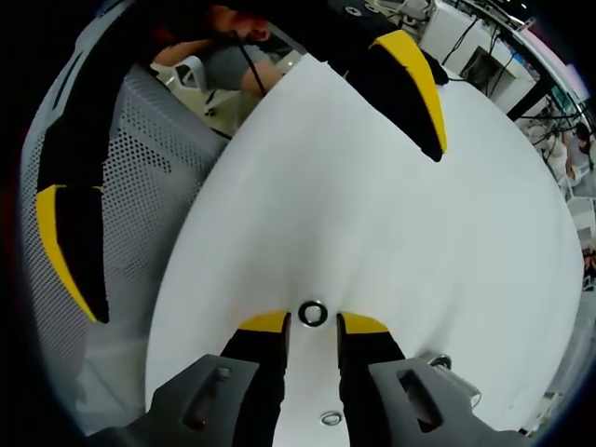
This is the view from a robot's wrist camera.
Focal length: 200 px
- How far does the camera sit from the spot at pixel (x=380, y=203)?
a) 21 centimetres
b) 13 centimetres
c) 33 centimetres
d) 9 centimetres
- b
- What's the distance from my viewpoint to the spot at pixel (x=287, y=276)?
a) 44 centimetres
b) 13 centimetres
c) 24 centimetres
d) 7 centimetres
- b
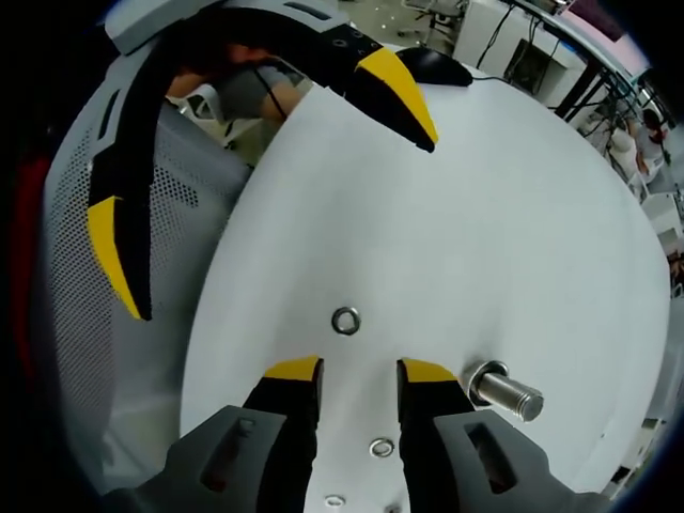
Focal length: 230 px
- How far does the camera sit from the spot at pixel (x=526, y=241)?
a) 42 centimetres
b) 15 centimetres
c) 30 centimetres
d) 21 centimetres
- b
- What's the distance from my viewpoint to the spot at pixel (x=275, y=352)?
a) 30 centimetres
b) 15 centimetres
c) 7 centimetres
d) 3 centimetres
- b
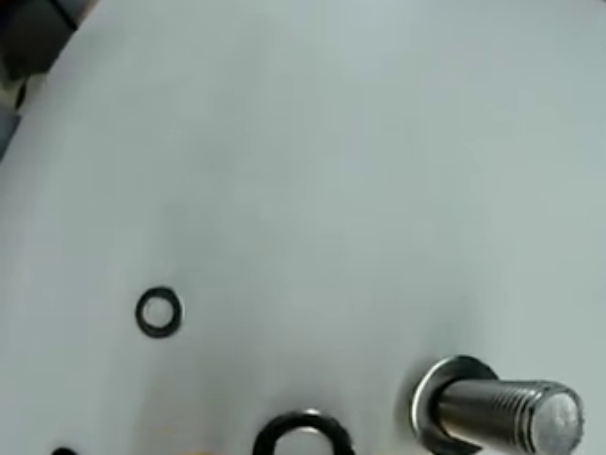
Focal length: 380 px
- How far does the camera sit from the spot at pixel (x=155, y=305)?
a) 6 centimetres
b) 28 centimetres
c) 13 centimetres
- c
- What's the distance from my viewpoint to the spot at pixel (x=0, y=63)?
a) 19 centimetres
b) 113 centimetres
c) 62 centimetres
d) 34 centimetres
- c
